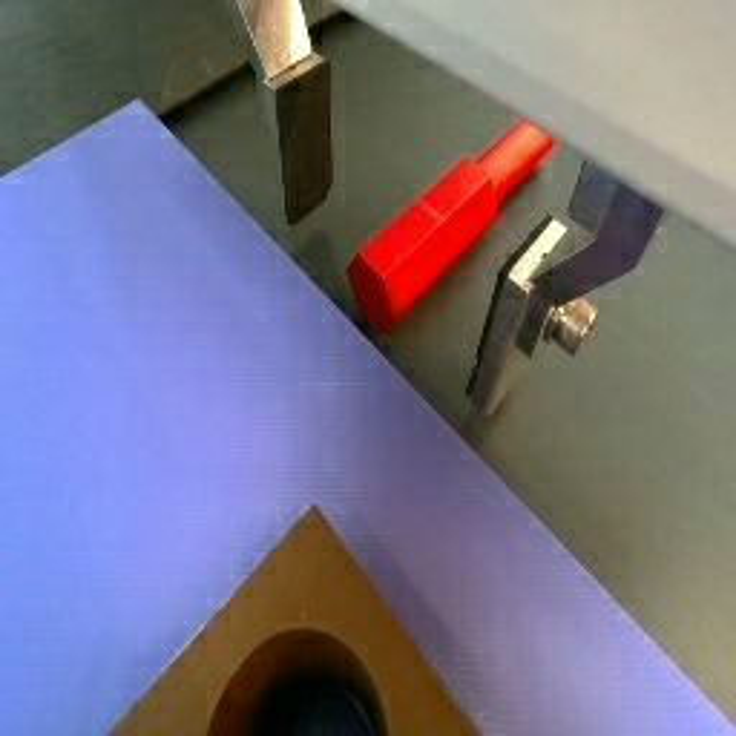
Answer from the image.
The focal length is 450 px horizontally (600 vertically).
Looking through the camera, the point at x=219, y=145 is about 20 cm away.
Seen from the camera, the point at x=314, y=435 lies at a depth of 7 cm.
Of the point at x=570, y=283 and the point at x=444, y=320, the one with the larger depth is the point at x=444, y=320.
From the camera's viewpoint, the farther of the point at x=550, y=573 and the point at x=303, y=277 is the point at x=303, y=277.
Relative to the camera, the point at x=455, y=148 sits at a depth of 20 cm.
